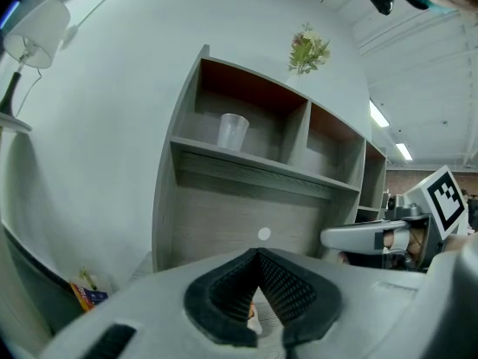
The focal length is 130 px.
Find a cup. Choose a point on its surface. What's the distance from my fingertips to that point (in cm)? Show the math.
Where the fingertips would meet: pixel (261, 247), depth ≈ 11.0 cm
Cup: pixel (231, 130), depth ≈ 26.2 cm
Forward = object depth − fingertip depth = 26.2 − 11.0 = 15.2 cm
Right of the fingertips ≈ -5.2 cm
Down from the fingertips ≈ -17.4 cm
Straight-line distance = √(forward² + right² + down²) = √(15.2² + (-5.2)² + (-17.4)²) = 23.7 cm
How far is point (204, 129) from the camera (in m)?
0.36
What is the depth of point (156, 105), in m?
0.30
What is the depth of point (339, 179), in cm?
50.5
